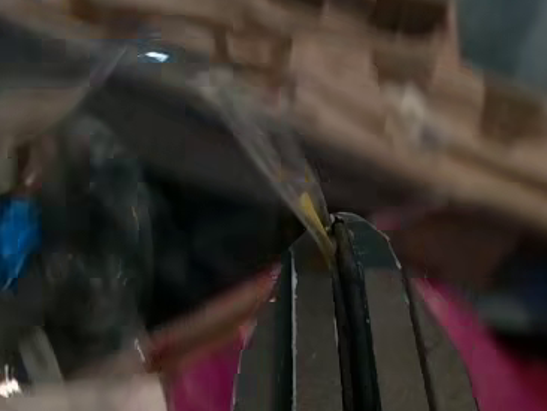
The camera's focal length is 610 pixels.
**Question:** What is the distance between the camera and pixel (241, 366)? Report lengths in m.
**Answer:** Approximately 0.077 metres.

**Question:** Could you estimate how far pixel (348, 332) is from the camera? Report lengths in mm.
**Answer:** Approximately 81 millimetres.

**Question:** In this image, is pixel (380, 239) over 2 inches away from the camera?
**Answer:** Yes.

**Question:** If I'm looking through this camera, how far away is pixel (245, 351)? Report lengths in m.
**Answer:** Approximately 0.079 metres.

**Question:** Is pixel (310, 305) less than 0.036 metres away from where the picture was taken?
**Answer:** No.

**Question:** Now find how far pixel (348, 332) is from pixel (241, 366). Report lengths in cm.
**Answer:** Approximately 1.5 centimetres.

